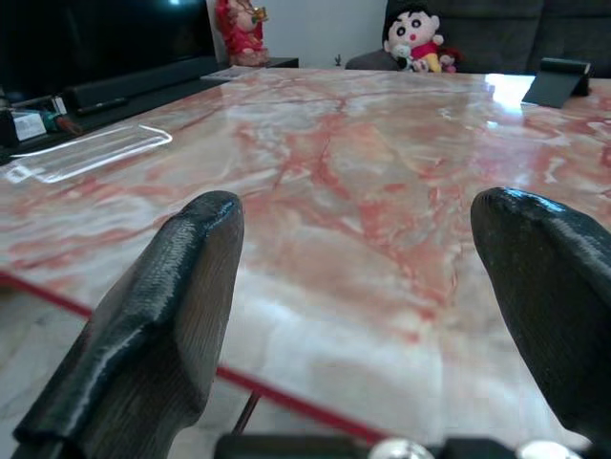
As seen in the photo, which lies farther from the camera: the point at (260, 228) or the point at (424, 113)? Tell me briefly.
The point at (424, 113).
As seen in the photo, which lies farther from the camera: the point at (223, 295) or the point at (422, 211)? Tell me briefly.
The point at (422, 211).
